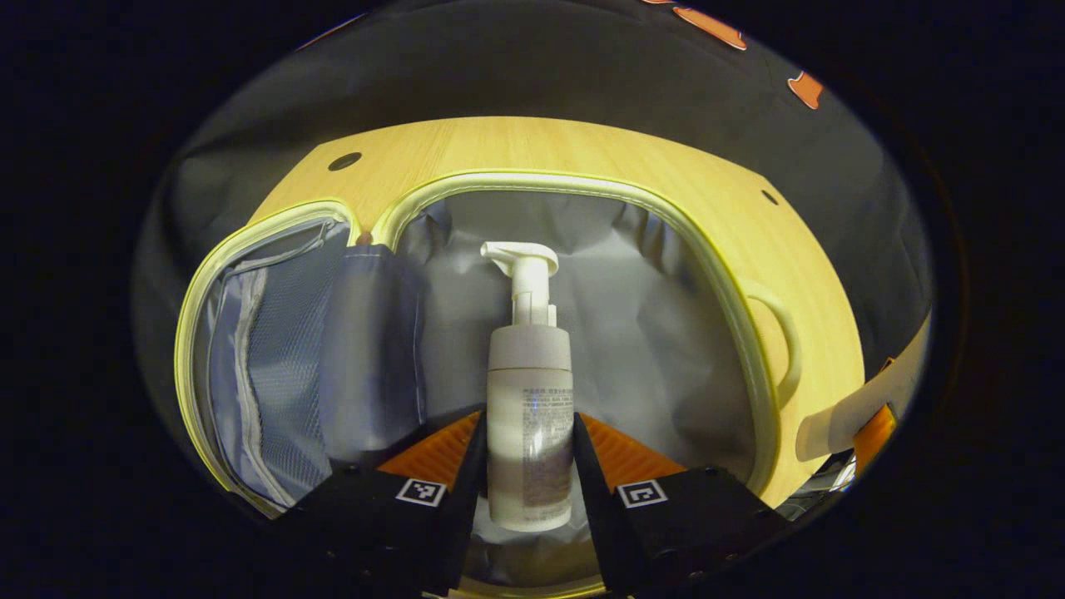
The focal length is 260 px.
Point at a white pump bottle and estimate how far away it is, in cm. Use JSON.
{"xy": [530, 371], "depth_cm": 12.2}
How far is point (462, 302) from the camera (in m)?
0.18
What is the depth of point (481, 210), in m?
0.18
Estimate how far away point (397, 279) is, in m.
0.13
